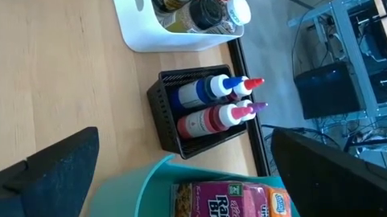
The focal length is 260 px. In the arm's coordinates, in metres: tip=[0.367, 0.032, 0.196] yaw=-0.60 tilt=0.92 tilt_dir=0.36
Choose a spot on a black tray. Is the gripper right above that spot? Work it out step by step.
Black tray: pixel (173, 124)
Going straight down, the gripper lands at: (49, 169)
Gap right in the picture ~ 0.127 m
Gap up in the picture ~ 0.058 m
Picture right, in the arm's axes = (cos(yaw), sin(yaw)) = (cos(-0.60), sin(-0.60)) = (0.825, -0.565)
Picture up, in the arm's axes = (-sin(yaw), cos(yaw)) = (0.565, 0.825)
Move = gap right * picture right + gap up * picture up = 0.127 * (0.825, -0.565) + 0.058 * (0.565, 0.825) = (0.138, -0.024) m
New position = tip + move = (0.367, 0.032) + (0.138, -0.024) = (0.505, 0.008) m
Length of the move = sqrt(0.138**2 + (-0.024)**2) = 0.140 m
Lined up (within 0.02 m)? 0.140 >= 0.02, so no
